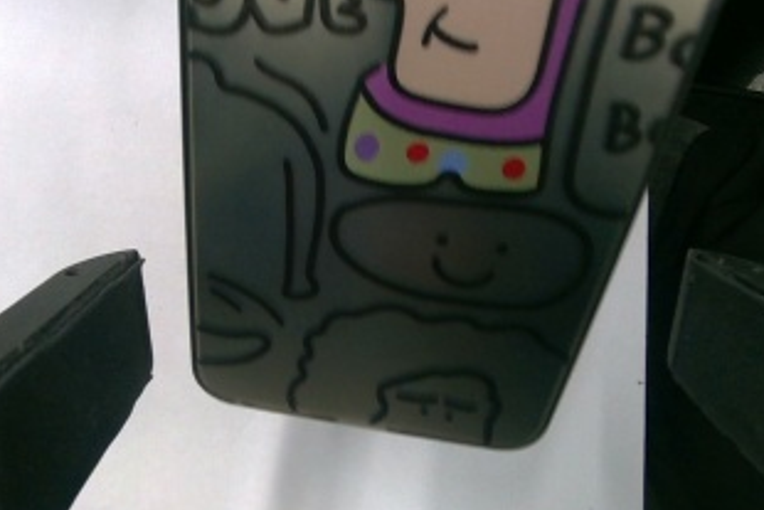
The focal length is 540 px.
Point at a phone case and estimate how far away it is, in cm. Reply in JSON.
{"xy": [434, 82], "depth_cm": 8.4}
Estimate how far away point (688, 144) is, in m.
0.305
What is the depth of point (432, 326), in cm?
10.5
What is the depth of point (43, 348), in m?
0.064
